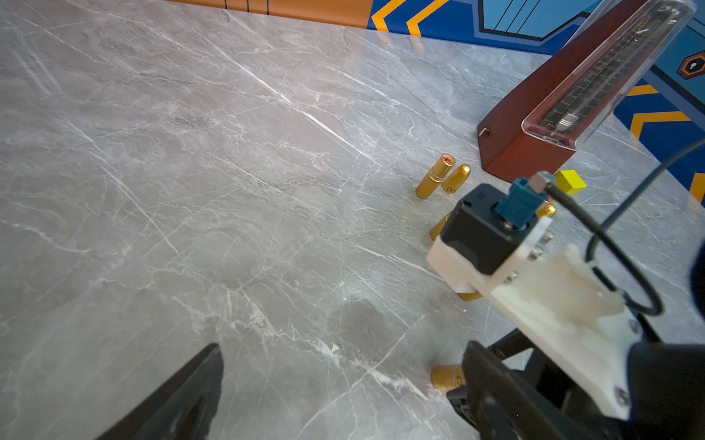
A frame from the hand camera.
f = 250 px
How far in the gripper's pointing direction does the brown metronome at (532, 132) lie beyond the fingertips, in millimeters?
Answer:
262 mm.
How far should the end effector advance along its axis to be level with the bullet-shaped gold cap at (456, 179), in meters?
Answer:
0.228 m.
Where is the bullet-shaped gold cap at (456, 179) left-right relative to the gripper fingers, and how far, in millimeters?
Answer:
Right 138 mm.
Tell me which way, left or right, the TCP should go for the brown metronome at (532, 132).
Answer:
Right.
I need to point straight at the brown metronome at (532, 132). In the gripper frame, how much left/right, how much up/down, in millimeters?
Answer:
Right 239 mm / up 35 mm.
